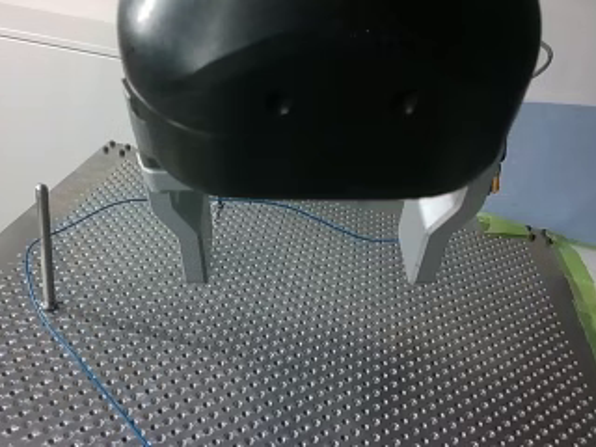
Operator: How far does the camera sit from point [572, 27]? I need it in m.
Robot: ~1.35 m
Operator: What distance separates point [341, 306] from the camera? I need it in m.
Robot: ~0.74 m
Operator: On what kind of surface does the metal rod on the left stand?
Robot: A metal surface with a grid of holes
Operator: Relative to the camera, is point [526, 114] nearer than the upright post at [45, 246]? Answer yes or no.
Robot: No
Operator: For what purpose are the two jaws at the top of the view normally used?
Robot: Gripping and holding objects
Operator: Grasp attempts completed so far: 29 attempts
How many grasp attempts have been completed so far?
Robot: 29 attempts
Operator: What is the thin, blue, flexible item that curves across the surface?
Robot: A cable or cord
